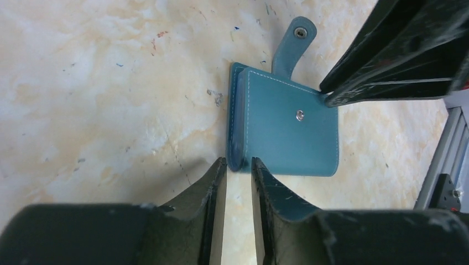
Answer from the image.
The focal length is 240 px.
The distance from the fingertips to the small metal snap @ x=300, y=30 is 14 cm.
